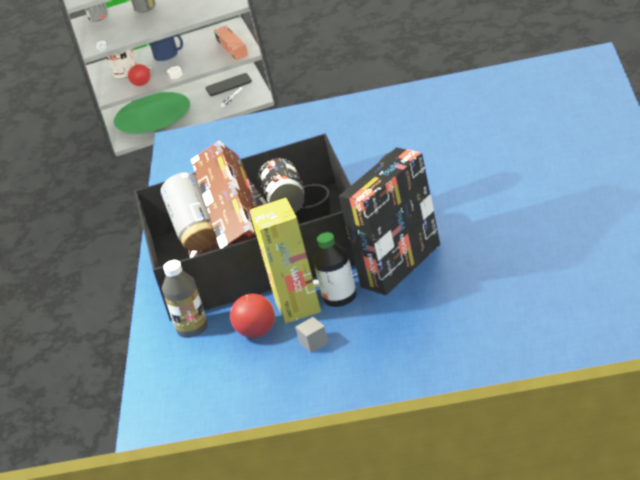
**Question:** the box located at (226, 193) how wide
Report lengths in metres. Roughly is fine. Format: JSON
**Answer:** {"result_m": 0.1}

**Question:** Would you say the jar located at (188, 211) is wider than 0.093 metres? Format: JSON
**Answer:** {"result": false}

